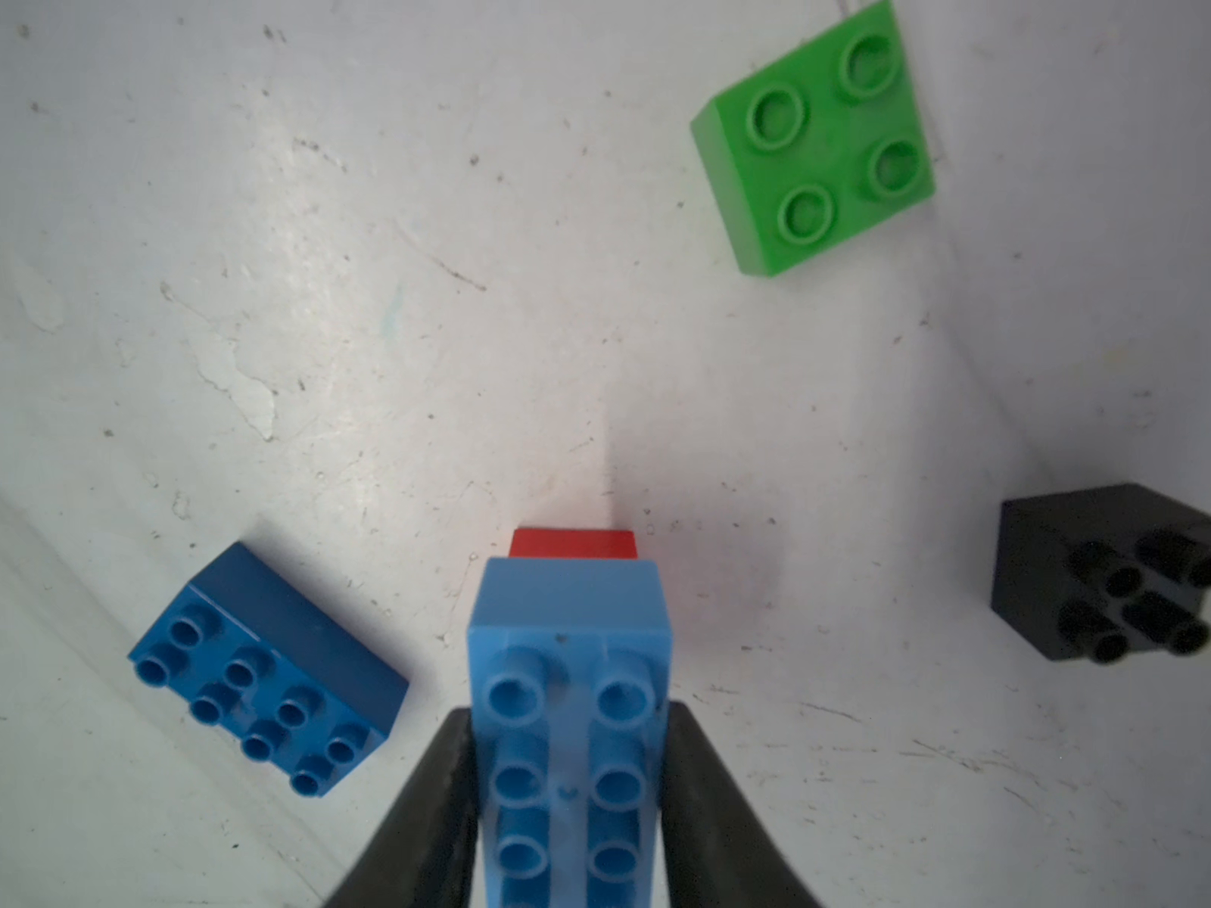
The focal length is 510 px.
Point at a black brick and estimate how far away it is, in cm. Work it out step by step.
Location: (1103, 574)
Opposite edges: (1103, 663), (1118, 484)
Apparent size = sqrt((1118 - 1103)^2 + (663 - 484)^2) = 180 px
Real size ≈ 4.0 cm
Distance = focal length * real size / apparent size = 510 * 4.0 / 180 = 11.3 cm
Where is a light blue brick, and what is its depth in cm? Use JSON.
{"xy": [568, 708], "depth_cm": 7.6}
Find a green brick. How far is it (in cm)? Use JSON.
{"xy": [817, 148], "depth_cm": 9.0}
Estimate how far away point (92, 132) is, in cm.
11.1
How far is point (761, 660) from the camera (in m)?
0.147
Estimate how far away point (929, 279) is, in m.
0.114
